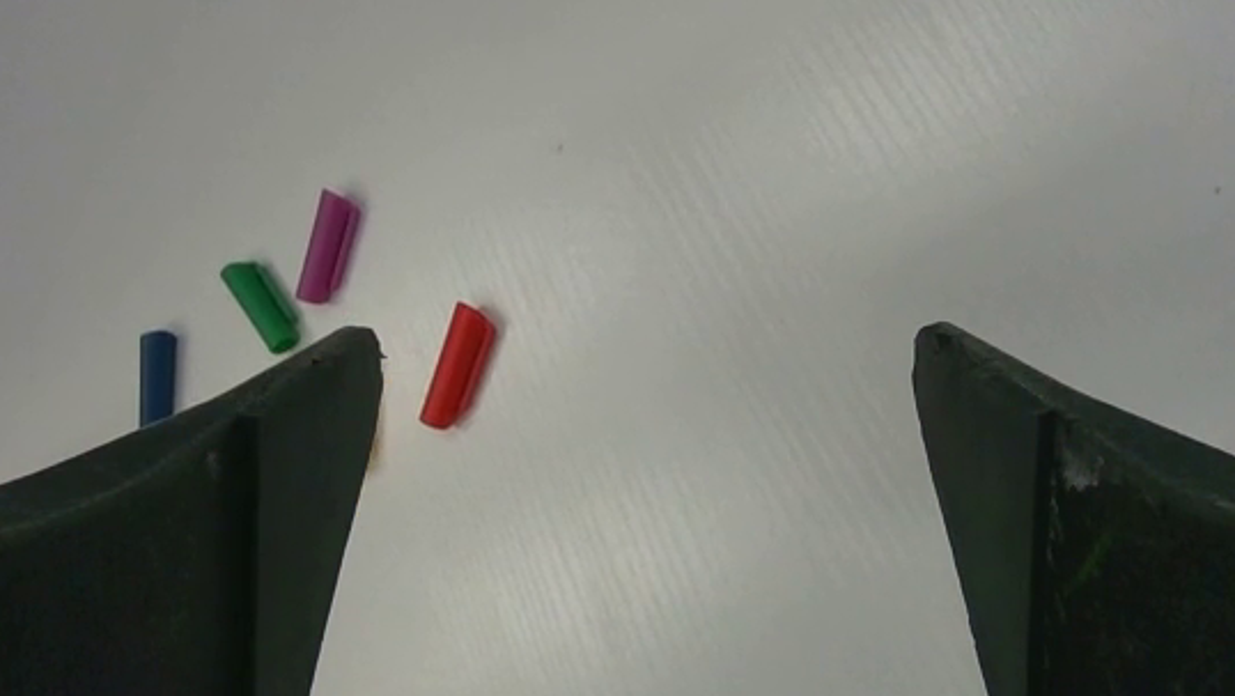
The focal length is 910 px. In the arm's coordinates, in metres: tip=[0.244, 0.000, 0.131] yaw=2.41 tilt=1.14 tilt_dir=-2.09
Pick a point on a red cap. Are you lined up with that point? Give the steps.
Red cap: pixel (457, 364)
Where the gripper would land, going straight down: (822, 381)
Error right in the picture: about -0.119 m
Error up in the picture: about 0.008 m
Picture right, in the arm's axes = (cos(yaw), sin(yaw)) = (cos(2.41), sin(2.41)) = (-0.744, 0.668)
Picture up, in the arm's axes = (-sin(yaw), cos(yaw)) = (-0.668, -0.744)
Move = error right * picture right + error up * picture up = -0.119 * (-0.744, 0.668) + 0.008 * (-0.668, -0.744) = (0.083, -0.085) m
Target = tip + move = (0.244, 0.000) + (0.083, -0.085) = (0.327, -0.085) m
Length of the move = sqrt(0.083^2 + (-0.085)^2) = 0.119 m
Lined up (within 0.02 m)? 0.119 >= 0.02, so no
